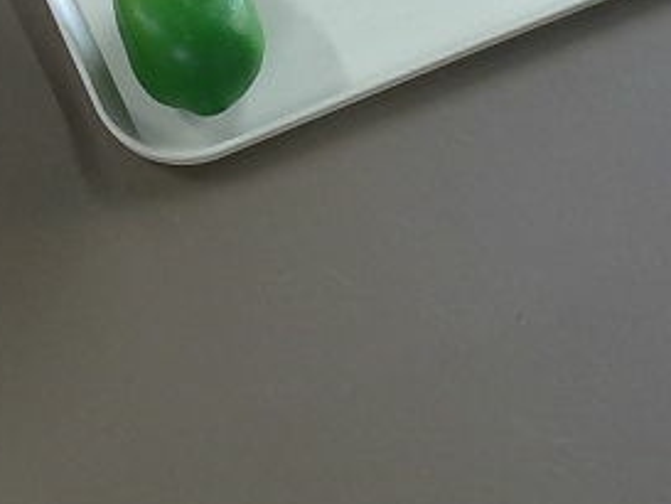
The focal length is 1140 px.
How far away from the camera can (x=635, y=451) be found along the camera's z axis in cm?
39.4

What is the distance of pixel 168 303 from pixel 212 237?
0.097 ft

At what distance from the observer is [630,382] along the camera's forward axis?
1.323 feet

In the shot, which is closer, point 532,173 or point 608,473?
point 608,473

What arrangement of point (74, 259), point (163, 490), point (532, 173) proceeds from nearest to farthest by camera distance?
point (163, 490) → point (74, 259) → point (532, 173)

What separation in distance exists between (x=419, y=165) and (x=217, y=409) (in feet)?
0.385

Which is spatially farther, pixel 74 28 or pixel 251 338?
pixel 74 28

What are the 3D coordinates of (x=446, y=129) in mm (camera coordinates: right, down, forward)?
(40, -45, 433)

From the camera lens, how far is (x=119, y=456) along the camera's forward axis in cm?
37.8

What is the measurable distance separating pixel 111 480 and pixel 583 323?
173 mm

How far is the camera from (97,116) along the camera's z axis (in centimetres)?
42.4

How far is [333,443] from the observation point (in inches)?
15.21

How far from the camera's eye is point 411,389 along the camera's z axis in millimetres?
396

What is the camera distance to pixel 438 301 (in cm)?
40.8

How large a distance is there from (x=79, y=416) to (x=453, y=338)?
133 millimetres

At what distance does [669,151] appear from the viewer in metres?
0.437

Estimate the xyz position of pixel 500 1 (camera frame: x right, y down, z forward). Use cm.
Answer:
(6.2, -9.5, 45.3)

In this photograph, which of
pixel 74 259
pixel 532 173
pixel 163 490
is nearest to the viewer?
pixel 163 490

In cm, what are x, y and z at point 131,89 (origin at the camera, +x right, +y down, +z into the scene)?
(-7.6, -6.0, 42.6)

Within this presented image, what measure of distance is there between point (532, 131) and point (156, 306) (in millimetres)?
154

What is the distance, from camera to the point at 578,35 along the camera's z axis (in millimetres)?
452
